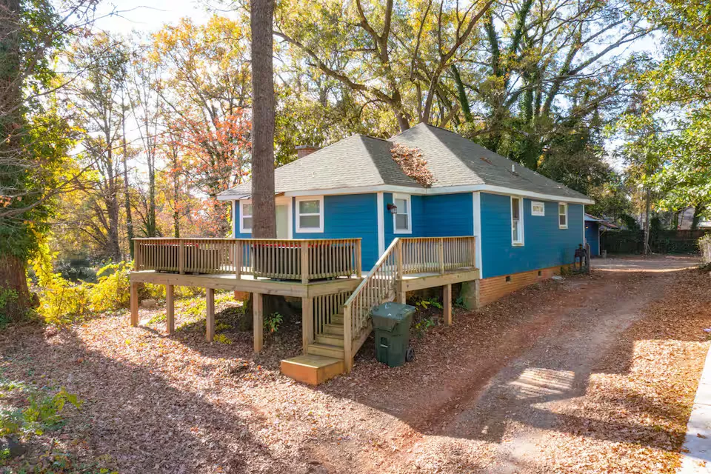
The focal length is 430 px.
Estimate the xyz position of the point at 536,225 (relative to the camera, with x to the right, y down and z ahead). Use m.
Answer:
(6.56, -0.42, 15.71)

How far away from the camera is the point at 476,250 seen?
12438 mm

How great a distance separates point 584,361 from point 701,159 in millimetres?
7557

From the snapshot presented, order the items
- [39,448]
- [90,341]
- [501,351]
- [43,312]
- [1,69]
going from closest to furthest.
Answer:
1. [39,448]
2. [1,69]
3. [501,351]
4. [90,341]
5. [43,312]

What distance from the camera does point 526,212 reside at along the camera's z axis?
49.4 ft

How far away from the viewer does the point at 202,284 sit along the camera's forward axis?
34.7 ft

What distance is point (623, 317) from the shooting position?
11.1 m

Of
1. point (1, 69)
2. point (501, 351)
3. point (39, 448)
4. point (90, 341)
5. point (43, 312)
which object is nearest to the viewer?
point (39, 448)

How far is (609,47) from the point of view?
2747cm

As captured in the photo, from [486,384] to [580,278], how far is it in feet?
37.4

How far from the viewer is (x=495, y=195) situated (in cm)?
1338

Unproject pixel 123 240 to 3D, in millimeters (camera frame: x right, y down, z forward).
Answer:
(-20278, 291, 37875)

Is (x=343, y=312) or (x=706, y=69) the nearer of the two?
(x=343, y=312)

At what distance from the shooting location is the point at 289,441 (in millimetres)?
5711

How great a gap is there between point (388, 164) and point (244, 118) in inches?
504

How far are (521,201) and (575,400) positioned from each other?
9173 millimetres

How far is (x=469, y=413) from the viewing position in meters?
6.45

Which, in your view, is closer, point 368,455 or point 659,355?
point 368,455

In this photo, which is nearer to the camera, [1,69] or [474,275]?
[1,69]

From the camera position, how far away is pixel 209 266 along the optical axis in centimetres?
1066

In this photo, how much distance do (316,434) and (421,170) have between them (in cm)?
995

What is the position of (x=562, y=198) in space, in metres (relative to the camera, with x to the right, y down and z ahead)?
(8.15, -1.53, 17.08)

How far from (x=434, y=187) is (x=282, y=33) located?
15630 millimetres
